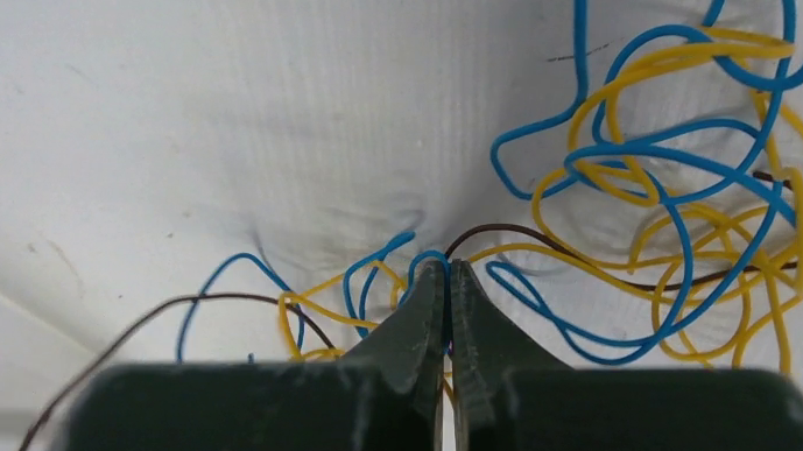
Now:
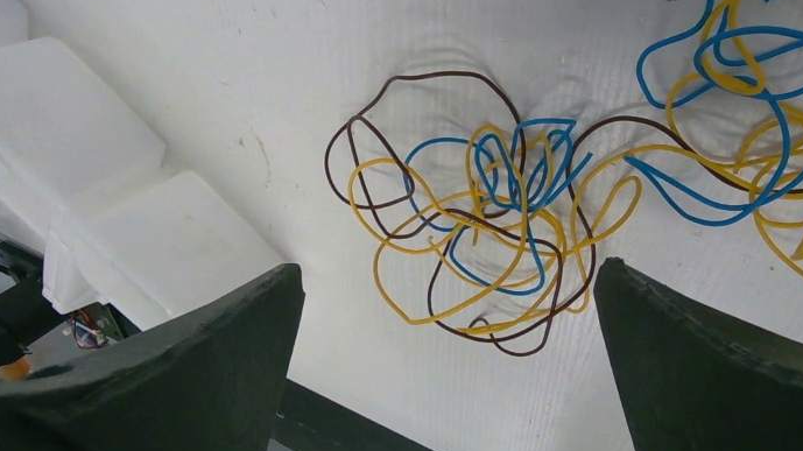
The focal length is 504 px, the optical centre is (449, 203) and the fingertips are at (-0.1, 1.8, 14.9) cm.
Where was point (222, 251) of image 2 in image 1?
[32, 388]
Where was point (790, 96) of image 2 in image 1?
[689, 199]
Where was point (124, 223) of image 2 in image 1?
out of view
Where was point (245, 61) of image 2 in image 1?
[3, 151]
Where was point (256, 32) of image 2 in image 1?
[3, 113]
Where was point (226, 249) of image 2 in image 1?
[39, 384]
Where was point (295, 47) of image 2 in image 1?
[65, 132]
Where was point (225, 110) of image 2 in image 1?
out of view
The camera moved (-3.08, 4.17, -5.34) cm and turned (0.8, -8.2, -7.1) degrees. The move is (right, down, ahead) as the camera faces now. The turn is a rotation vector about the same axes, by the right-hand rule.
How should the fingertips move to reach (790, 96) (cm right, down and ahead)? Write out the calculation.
Match in image 1: (689, 199)
Lens distortion: small
Without the rotation = (689, 199) rotated by (-0.8, 8.2, 7.1) degrees = (783, 243)
Shift in y = 243 - 96 = 147 px
Pixels from centre = 243 - 203 = 40 px
Depth = (focal length * move down - pixels from centre * move ahead) / shift = (504 * 4.17 - 40 * (-5.34)) / 147 = (2101.68 - (-213.6)) / 147 = 2315.28 / 147 = 15.8 cm
Right of the camera ~ 10.9 cm
Down from the camera ~ -3.4 cm
Offset = (right, down, depth) - fingertips = (10.9, -3.4, 15.8) - (-0.1, 1.8, 14.9) = (11.0, -5.2, 0.9) cm
Between the fingers? no
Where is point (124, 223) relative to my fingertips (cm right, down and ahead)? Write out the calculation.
Match in image 1: out of view, so can't triangulate
Estimated depth ~ 29.1 cm
Right of the camera = (x - centre x) * depth / focal length = (124 - 449) * 29.1 / 504 = -18.8 cm
Down from the camera = (y - centre y) * depth / focal length = (223 - 203) * 29.1 / 504 = 1.2 cm
Offset = (right, down, depth) - fingertips = (-18.8, 1.2, 29.1) - (-0.1, 1.8, 14.9) = (-18.7, -0.6, 14.2) cm
Between the fingers? no
